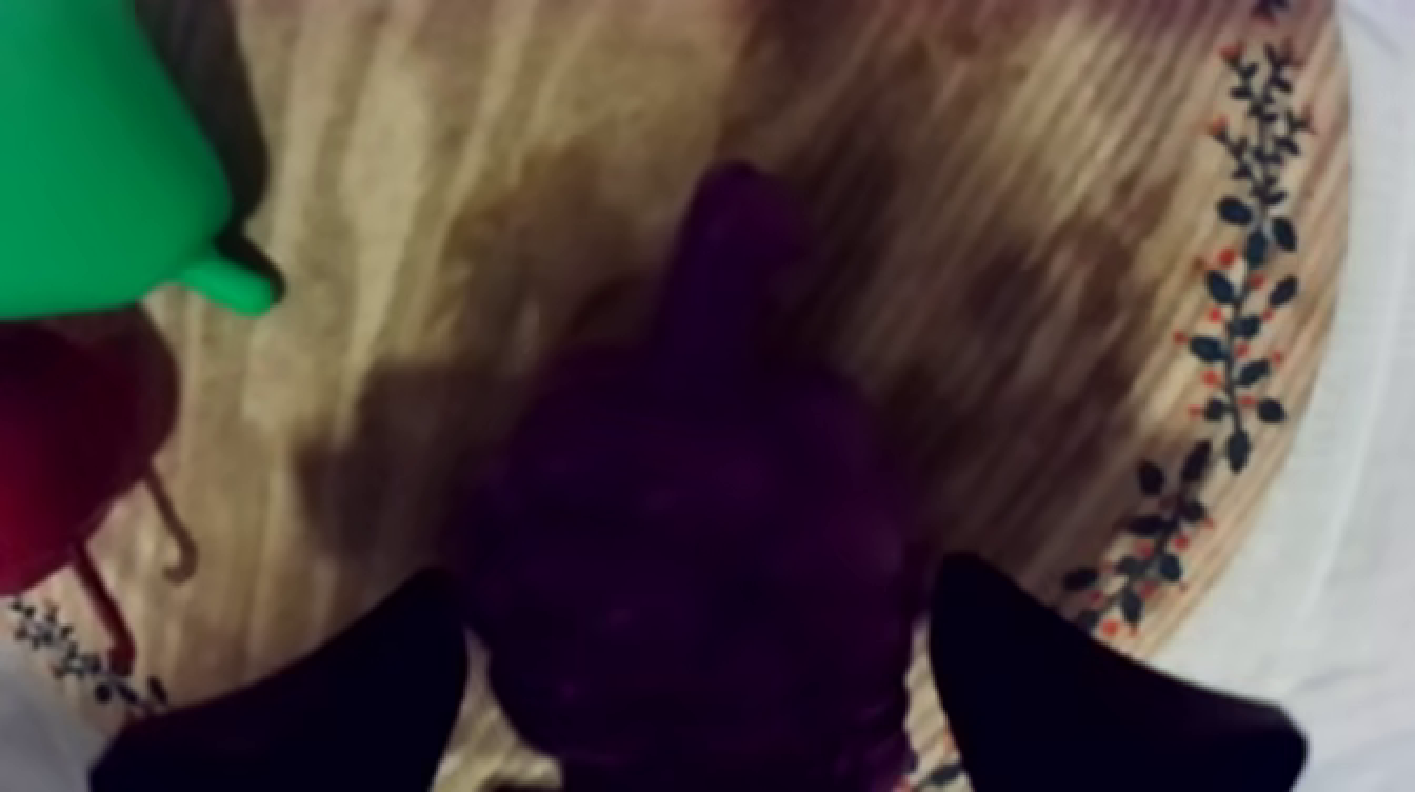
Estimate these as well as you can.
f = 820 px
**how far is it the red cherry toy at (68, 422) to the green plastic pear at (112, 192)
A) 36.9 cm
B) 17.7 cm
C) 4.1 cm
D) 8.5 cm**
C)

